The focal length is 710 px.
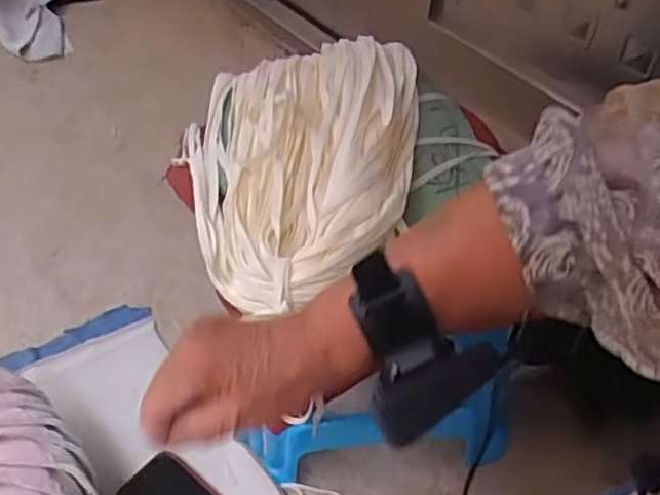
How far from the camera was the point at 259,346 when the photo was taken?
373 mm

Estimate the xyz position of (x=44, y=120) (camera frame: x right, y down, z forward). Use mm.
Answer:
(-536, -238, 1303)

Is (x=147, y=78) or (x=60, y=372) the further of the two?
(x=147, y=78)

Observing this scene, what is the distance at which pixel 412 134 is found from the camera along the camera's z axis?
679mm

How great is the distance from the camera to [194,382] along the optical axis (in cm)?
36.9

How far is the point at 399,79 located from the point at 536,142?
0.400 metres

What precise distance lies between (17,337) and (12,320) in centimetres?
3.4

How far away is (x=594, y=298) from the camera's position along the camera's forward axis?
35.2 cm

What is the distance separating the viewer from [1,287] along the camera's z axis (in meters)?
1.002

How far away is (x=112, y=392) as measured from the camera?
0.862 metres

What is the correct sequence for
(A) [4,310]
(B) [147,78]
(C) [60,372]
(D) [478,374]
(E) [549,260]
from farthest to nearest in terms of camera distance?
(B) [147,78]
(A) [4,310]
(C) [60,372]
(D) [478,374]
(E) [549,260]

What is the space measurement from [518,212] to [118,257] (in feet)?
2.640

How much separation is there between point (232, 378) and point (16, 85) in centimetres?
122.4

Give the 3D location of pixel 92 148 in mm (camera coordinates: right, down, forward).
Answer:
(-420, -175, 1234)

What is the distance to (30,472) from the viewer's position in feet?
2.076

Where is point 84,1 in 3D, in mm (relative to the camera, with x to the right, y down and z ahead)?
(-562, -561, 1605)

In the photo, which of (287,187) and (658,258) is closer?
(658,258)

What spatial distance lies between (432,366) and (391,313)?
0.128 ft

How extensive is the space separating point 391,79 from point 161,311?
0.459 meters

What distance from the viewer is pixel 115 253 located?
3.421ft

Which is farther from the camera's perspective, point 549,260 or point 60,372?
point 60,372

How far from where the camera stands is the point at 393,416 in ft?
1.224

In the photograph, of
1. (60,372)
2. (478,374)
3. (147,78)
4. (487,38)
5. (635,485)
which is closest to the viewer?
(478,374)
